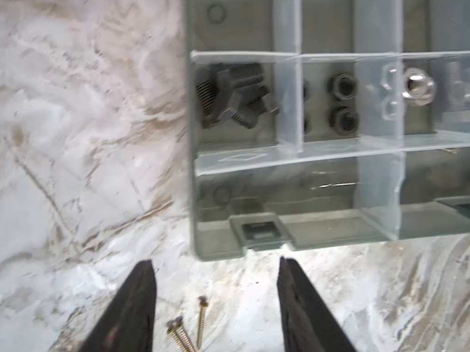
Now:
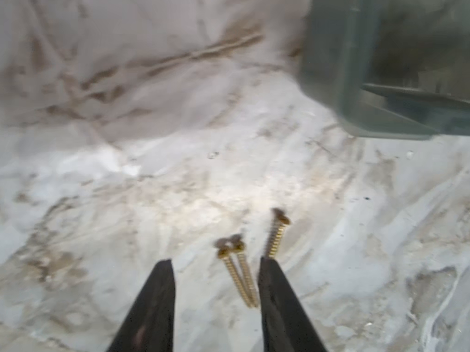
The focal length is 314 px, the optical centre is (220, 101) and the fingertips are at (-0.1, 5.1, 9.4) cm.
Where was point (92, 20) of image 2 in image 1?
[84, 212]
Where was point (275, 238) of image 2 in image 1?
[202, 316]
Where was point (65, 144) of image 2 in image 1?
[75, 278]
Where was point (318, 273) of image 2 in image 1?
[236, 337]
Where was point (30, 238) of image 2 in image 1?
[60, 334]
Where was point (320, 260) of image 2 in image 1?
[235, 327]
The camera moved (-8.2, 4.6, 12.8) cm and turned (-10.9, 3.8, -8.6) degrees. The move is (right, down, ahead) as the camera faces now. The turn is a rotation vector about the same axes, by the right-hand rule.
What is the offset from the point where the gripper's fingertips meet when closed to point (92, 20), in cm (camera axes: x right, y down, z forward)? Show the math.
Match in image 1: (84, 212)
Lens distortion: small, but non-square pixels can throw off triangulation
Depth by eye ~ 12.3 cm
Right of the camera ~ -5.0 cm
Down from the camera ~ -3.0 cm
Offset = (right, down, depth) - fingertips = (-5.0, -3.0, 12.3) - (-0.1, 5.1, 9.4) = (-4.9, -8.1, 2.9) cm
Would the fingertips close on that exact spot? no
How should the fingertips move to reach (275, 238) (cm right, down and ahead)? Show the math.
Match in image 1: (202, 316)
Lens distortion: small
Without the rotation = (202, 316) rotated by (10.9, -3.8, 8.6) degrees = (159, 233)
Parallax in x = 159 - 275 = -116 px
Pixels from centre = 159 - 220 = -61 px
Depth = (focal length * move right - pixels from centre * move ahead) / parallax = (314 * (-8.2) - (-61) * 12.8) / (-116) = (-2574.8 - (-780.8)) / (-116) = -1794 / (-116) = 15.5 cm
Right of the camera ~ 2.7 cm
Down from the camera ~ 6.3 cm
Offset = (right, down, depth) - fingertips = (2.7, 6.3, 15.5) - (-0.1, 5.1, 9.4) = (2.8, 1.2, 6.1) cm
Would the fingertips close on that exact spot? no
